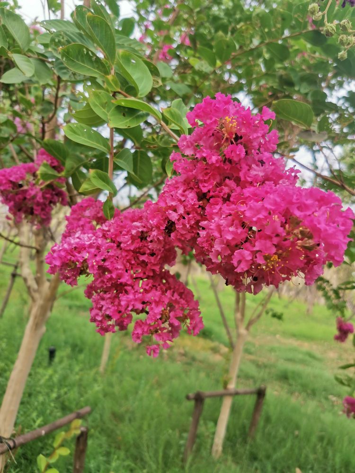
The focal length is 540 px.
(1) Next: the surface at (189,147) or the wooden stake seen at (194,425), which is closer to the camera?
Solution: The surface at (189,147).
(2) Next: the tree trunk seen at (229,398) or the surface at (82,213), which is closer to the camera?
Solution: The surface at (82,213).
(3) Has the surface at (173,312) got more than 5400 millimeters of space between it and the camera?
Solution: No.
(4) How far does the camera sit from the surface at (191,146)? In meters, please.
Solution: 2.453 meters.
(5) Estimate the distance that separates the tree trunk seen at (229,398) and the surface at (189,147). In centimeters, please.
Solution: 304.1 centimeters.
